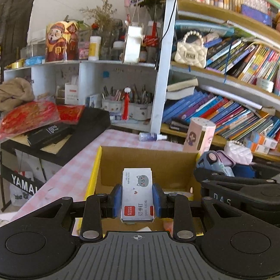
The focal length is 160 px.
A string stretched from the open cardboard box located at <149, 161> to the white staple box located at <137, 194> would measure 23.7 cm.
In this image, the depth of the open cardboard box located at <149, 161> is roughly 37.3 cm.
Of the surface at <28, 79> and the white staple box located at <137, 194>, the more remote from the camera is the surface at <28, 79>.
